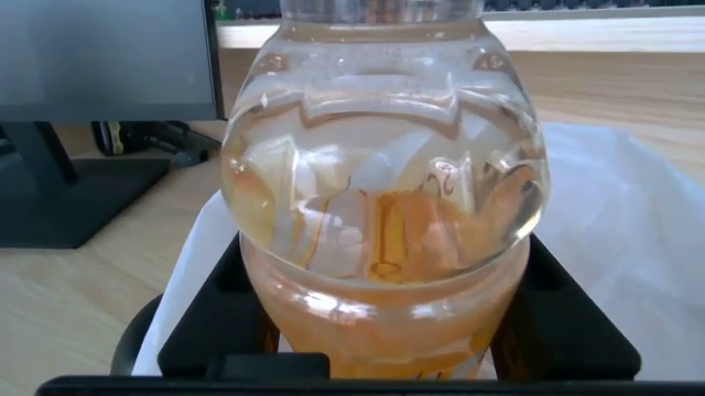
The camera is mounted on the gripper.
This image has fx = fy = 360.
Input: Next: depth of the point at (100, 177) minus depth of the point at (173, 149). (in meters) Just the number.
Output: -0.070
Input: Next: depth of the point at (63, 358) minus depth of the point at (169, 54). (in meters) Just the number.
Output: -0.077
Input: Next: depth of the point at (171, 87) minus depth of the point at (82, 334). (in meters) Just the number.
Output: 0.068
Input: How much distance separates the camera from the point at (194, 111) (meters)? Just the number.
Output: 0.310
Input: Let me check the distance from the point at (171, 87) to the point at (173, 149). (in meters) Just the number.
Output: 0.198
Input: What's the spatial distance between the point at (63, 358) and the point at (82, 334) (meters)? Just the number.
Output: 0.017
